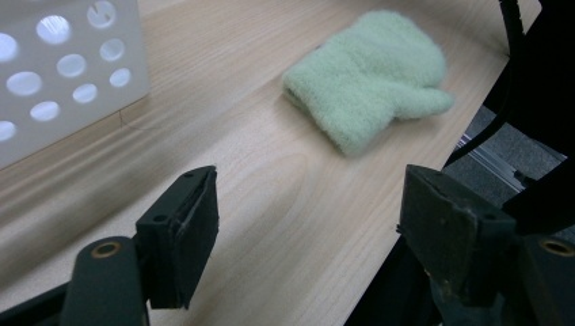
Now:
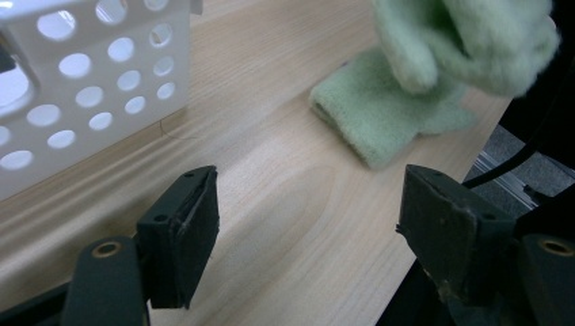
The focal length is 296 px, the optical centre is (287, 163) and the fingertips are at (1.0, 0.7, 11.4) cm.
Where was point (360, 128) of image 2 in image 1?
[332, 114]
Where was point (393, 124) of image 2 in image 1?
[368, 108]
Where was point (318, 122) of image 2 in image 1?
[290, 109]
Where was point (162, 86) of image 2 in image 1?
[114, 72]
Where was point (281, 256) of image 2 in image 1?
[248, 250]
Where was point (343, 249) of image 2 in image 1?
[315, 240]
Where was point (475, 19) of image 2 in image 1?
out of view
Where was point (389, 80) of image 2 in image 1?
[364, 63]
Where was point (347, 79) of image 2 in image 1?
[320, 62]
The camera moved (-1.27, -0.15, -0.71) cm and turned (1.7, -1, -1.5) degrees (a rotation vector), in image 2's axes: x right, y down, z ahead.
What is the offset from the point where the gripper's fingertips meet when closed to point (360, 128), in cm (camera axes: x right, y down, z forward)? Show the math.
Match in image 1: (332, 114)
Lens distortion: small
With the camera's turn undone = (332, 114) rotated by (-1.7, 1, 1.5) degrees = (338, 124)
Parallax in x = 338 - 360 = -22 px
Pixels from centre = 338 - 287 = 51 px
Depth = (focal length * move right - pixels from centre * move ahead) / parallax = (296 * (-1.27) - 51 * (-0.71)) / (-22) = (-375.92 - (-36.21)) / (-22) = -339.71 / (-22) = 15.4 cm
Right of the camera = (x - centre x) * depth / focal length = (360 - 287) * 15.4 / 296 = 3.8 cm
Down from the camera = (y - centre y) * depth / focal length = (128 - 163) * 15.4 / 296 = -1.8 cm
Offset = (right, down, depth) - fingertips = (3.8, -1.8, 15.4) - (1.0, 0.7, 11.4) = (2.8, -2.5, 4.0) cm
Would closing now pinch that exact spot? no
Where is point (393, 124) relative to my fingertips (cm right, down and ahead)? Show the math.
Match in image 1: (368, 108)
Lens distortion: small
With the camera's turn undone = (368, 108) rotated by (-1.7, 1, 1.5) degrees = (374, 119)
Parallax in x = 374 - 393 = -19 px
Pixels from centre = 374 - 287 = 87 px
Depth = (focal length * move right - pixels from centre * move ahead) / parallax = (296 * (-1.27) - 87 * (-0.71)) / (-19) = (-375.92 - (-61.77)) / (-19) = -314.15 / (-19) = 16.5 cm
Right of the camera = (x - centre x) * depth / focal length = (393 - 287) * 16.5 / 296 = 5.9 cm
Down from the camera = (y - centre y) * depth / focal length = (124 - 163) * 16.5 / 296 = -2.2 cm
Offset = (right, down, depth) - fingertips = (5.9, -2.2, 16.5) - (1.0, 0.7, 11.4) = (4.9, -2.9, 5.1) cm
Would closing now pinch that exact spot? no
